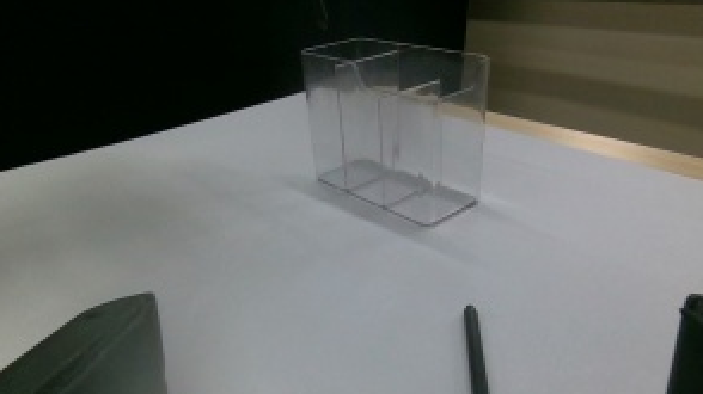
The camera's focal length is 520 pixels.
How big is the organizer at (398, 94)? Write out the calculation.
True size ≈ 12.2 cm
Edge pixels: (385, 208), (396, 44)
Size in the image = sqrt((396 - 385)^2 + (208 - 44)^2) = 164 px
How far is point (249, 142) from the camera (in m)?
0.52
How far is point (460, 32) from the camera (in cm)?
141.4
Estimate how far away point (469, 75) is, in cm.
33.5
